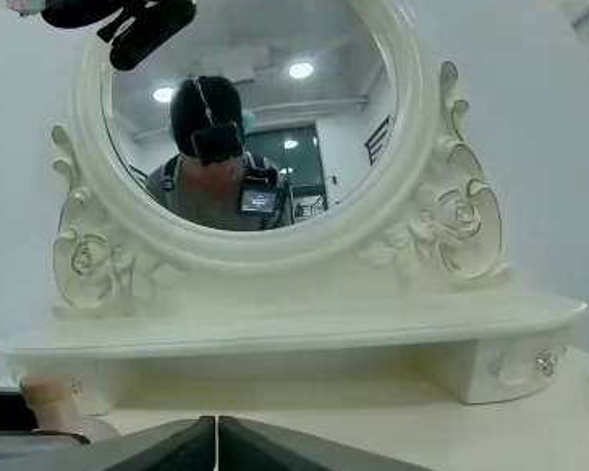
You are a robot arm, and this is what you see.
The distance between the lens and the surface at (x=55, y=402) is 0.073 m.
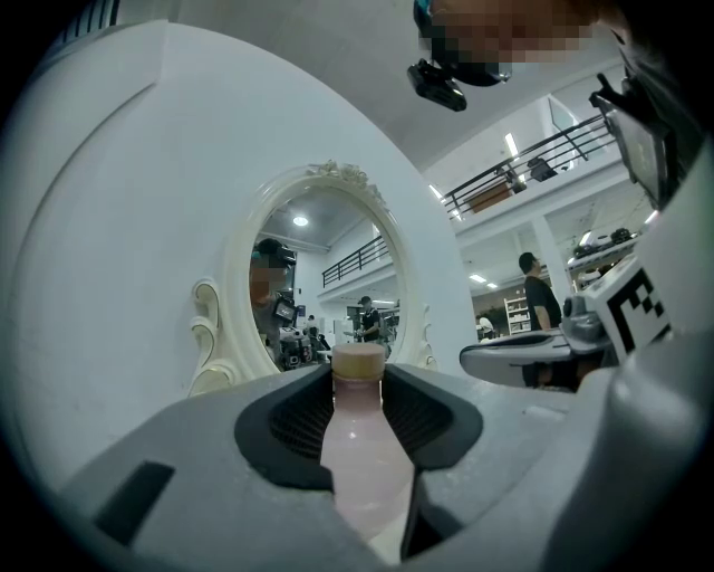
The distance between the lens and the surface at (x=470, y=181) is 2.847 m.
